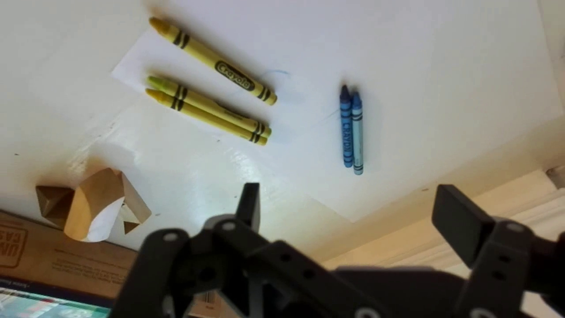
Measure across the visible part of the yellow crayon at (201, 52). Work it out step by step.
Actual span: about 8.7 cm
Edge pixels: (149, 19), (276, 100)
Span in the image = sqrt((276 - 149)^2 + (100 - 19)^2) = 151 px
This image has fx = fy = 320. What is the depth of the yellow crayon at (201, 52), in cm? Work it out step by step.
Distance from the camera = focal length * actual span / span in the image = 320 * 8.7 / 151 = 18.4 cm
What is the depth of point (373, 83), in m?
0.228
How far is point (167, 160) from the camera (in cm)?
25.8
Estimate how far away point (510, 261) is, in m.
0.090
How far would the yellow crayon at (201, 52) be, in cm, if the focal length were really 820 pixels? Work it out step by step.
Distance from the camera = focal length * actual span / span in the image = 820 * 8.7 / 151 = 47.2 cm
